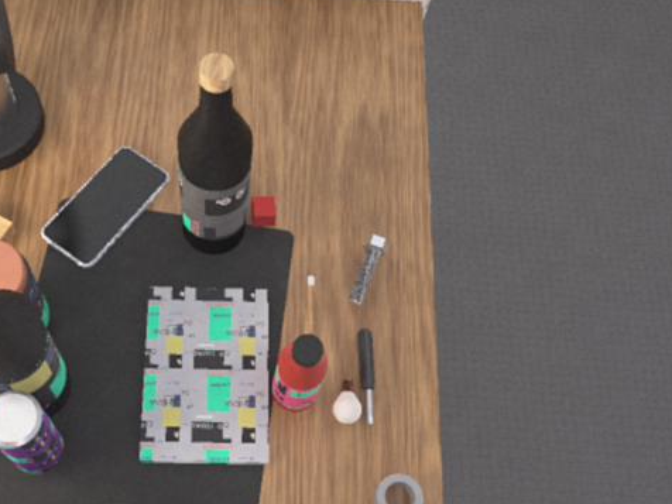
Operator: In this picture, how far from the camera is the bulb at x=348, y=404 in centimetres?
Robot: 89.3 centimeters from the camera.
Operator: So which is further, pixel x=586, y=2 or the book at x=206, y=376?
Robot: Pixel x=586, y=2.
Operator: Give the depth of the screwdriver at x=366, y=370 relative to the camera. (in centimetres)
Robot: Maybe 92.8 centimeters.
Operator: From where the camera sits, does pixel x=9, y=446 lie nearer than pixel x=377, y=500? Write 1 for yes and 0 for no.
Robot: 1
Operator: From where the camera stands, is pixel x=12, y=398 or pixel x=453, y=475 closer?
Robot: Pixel x=12, y=398, it seems.
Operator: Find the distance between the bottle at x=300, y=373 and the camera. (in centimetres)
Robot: Roughly 81.1 centimeters.
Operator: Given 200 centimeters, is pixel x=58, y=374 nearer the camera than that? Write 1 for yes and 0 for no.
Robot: 1
